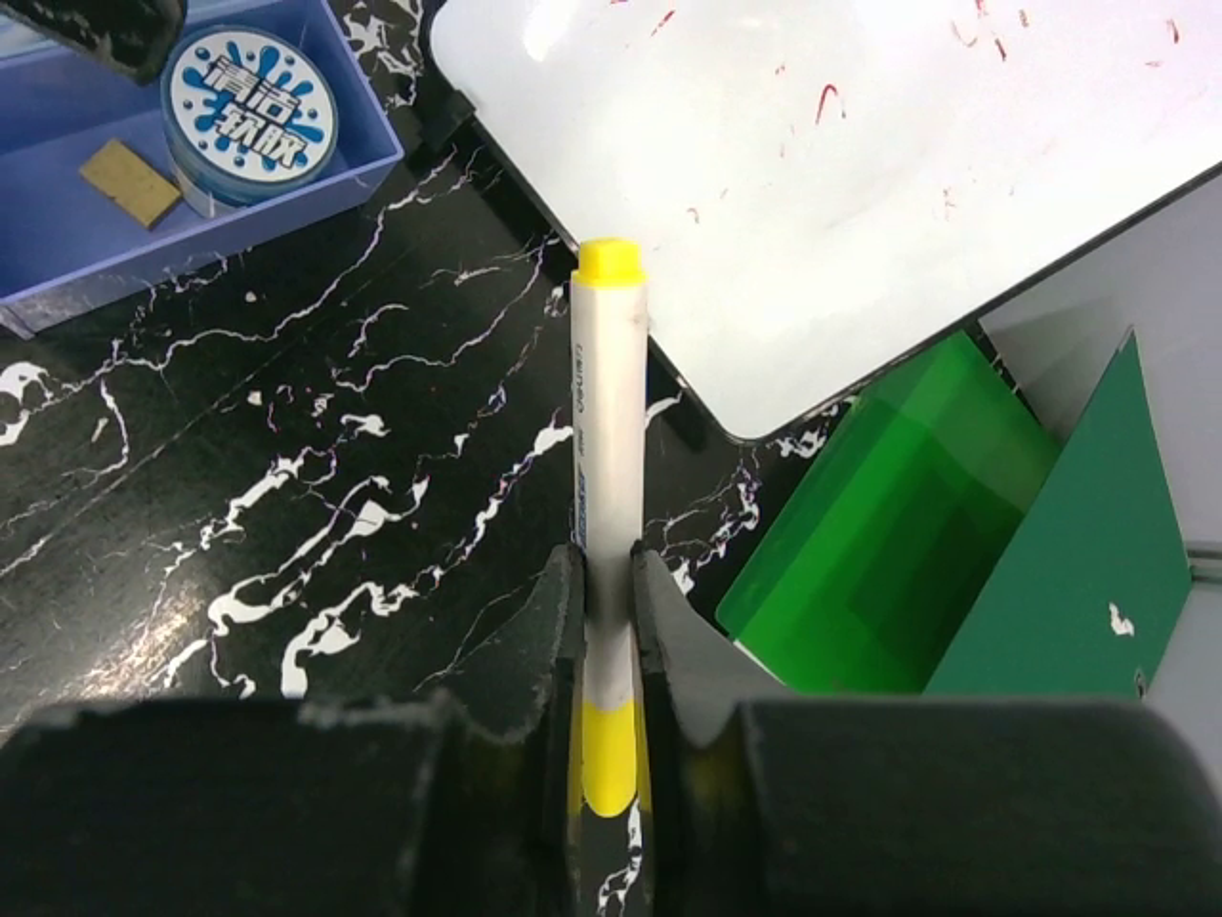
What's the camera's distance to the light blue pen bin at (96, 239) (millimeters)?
322 millimeters
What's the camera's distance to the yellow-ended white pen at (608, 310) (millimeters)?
122 millimeters
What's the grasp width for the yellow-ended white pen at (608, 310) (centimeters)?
1.2 centimeters
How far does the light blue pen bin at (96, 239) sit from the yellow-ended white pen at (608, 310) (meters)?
0.310 meters
